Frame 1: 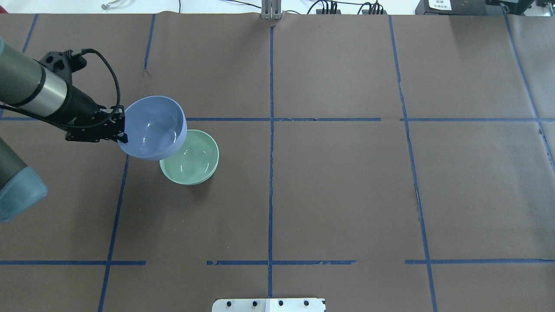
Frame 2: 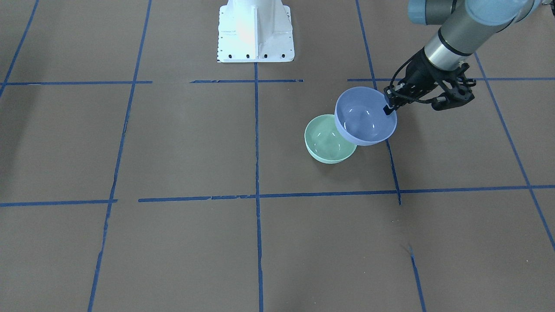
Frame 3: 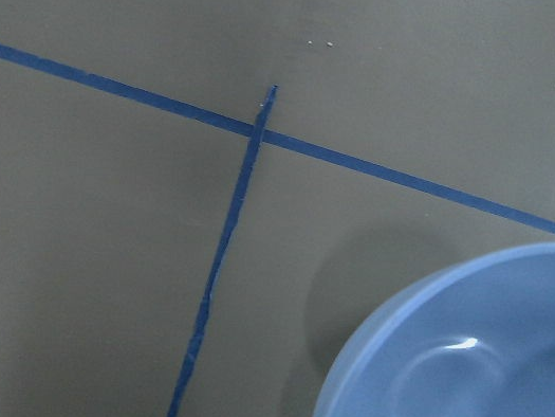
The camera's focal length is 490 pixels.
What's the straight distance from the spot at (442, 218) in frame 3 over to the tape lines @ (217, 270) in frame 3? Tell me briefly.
Somewhere around 7.5 inches.
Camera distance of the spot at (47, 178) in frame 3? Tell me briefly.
13.9 inches or so.
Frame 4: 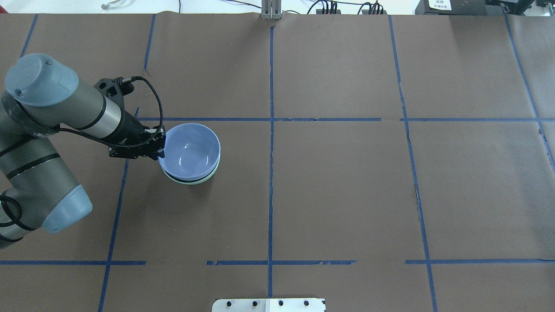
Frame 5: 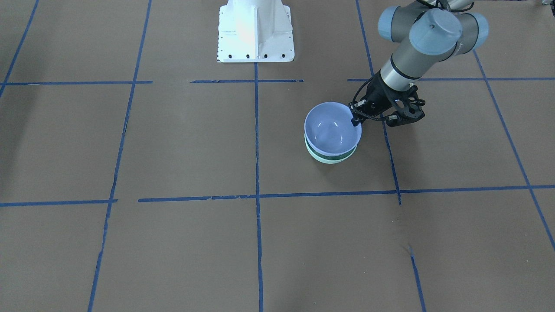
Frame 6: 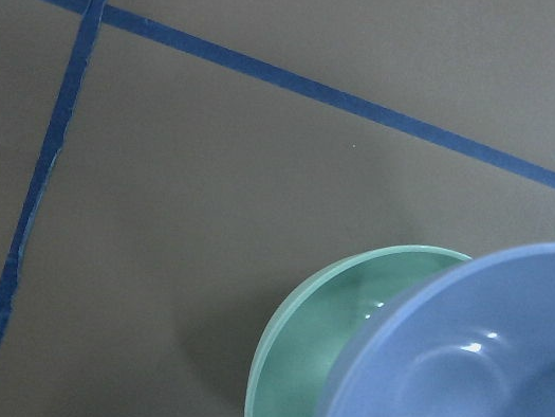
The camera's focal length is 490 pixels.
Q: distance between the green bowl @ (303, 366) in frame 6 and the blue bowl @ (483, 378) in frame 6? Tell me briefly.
Straight line: 3.4 inches.
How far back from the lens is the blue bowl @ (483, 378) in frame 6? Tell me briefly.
The camera is 8.3 inches from the blue bowl @ (483, 378) in frame 6.
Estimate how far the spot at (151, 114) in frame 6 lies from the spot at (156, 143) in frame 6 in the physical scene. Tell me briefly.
approx 0.6 inches
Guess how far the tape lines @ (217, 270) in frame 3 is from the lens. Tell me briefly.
Estimated at 14.8 inches.
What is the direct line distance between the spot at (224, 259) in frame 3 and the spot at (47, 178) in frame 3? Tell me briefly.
The distance is about 5.5 inches.
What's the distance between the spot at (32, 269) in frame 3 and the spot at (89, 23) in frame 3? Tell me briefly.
Just about 7.2 inches.
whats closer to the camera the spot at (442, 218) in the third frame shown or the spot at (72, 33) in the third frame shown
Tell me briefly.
The spot at (72, 33) in the third frame shown is nearer the lens.
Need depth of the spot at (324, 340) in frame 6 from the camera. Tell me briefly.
The spot at (324, 340) in frame 6 sits about 10.1 inches away.
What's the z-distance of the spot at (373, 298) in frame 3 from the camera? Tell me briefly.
Somewhere near 15.8 inches.
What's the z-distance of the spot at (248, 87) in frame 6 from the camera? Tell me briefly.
10.5 inches or so.
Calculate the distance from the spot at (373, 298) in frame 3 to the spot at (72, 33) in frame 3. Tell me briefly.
My estimate is 12.0 inches.
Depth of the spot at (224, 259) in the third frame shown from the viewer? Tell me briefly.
Depth: 14.9 inches.
